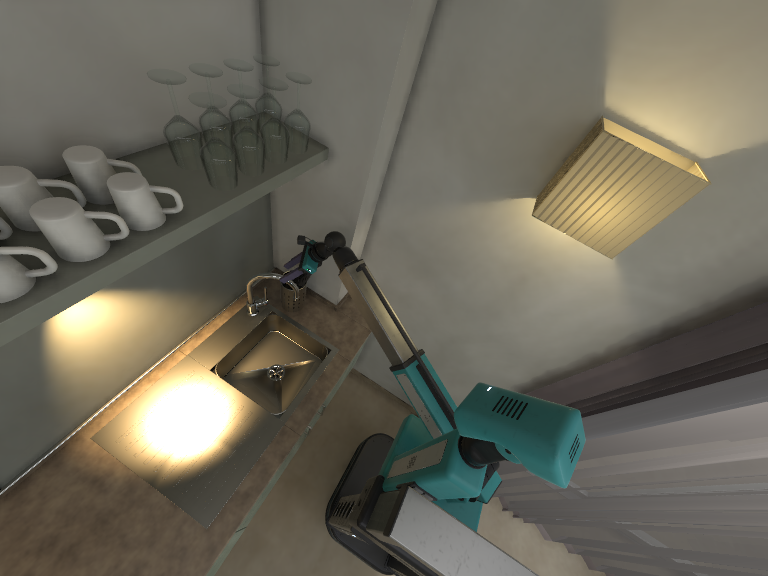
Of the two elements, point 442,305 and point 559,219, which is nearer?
point 559,219

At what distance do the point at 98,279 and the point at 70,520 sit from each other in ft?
2.842

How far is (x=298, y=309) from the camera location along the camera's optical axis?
139.5cm

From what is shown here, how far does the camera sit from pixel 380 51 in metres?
0.663

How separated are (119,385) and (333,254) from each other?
87.4 centimetres

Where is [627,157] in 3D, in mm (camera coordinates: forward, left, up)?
(591, -501, 269)

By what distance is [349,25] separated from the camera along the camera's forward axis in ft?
2.162

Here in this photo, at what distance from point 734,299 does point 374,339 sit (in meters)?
1.441

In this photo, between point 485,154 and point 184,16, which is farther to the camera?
point 485,154

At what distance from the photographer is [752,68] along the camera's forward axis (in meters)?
0.528

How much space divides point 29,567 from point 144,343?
60.2 cm

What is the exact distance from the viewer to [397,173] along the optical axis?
994mm

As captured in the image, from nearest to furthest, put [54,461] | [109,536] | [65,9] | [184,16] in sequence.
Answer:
[65,9] → [184,16] → [109,536] → [54,461]

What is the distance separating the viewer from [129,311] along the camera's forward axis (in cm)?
86.6

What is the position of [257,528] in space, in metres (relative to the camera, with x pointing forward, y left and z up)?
(1.569, 0.691, -1.314)

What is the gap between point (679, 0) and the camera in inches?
20.45

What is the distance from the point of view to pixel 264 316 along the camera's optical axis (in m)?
1.341

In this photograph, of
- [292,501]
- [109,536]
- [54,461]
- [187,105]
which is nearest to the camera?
[187,105]

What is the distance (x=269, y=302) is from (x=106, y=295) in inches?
25.60

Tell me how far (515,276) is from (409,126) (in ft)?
2.034

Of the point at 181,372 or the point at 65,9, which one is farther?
the point at 181,372

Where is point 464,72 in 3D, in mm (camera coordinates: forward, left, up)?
(731, -205, 548)

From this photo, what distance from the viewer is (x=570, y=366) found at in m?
1.176
